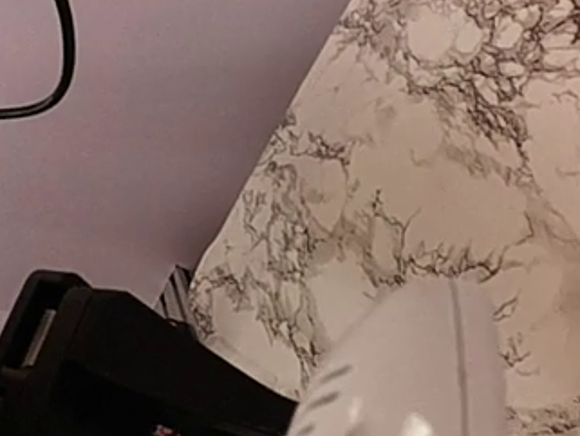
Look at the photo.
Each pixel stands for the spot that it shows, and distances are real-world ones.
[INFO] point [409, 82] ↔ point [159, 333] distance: 15 in.
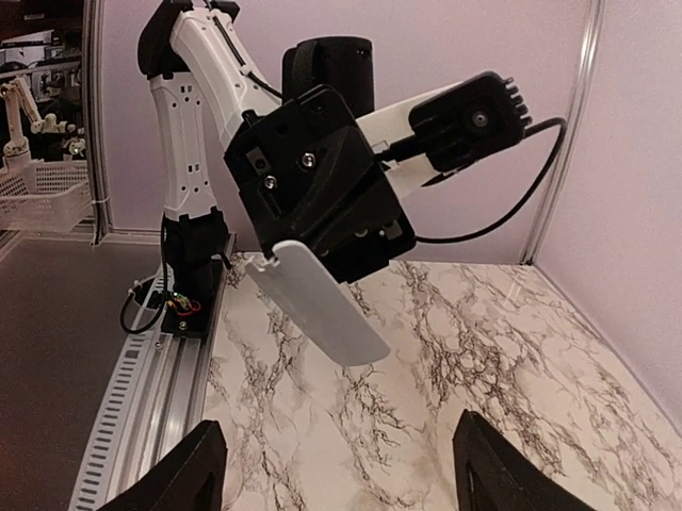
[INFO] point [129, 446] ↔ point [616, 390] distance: 28 in.
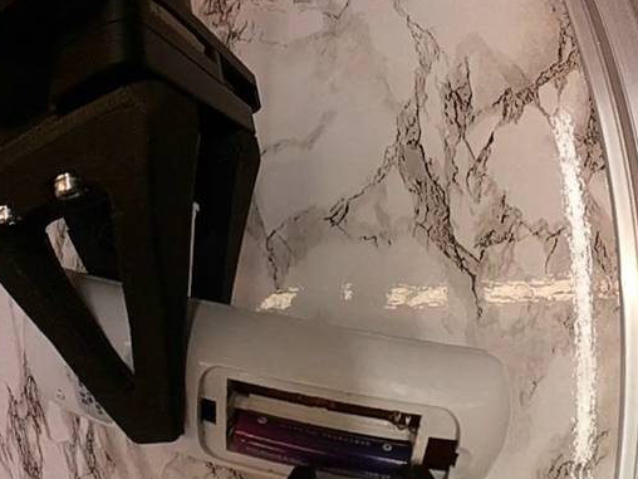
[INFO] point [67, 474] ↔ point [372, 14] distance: 15 in.
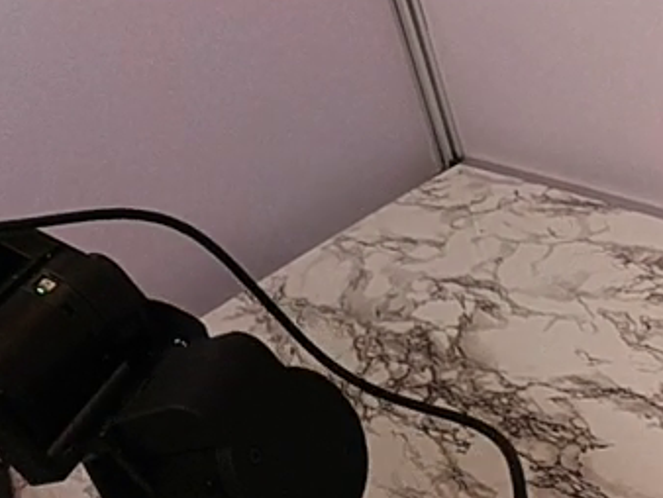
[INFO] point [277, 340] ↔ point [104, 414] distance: 19 in.
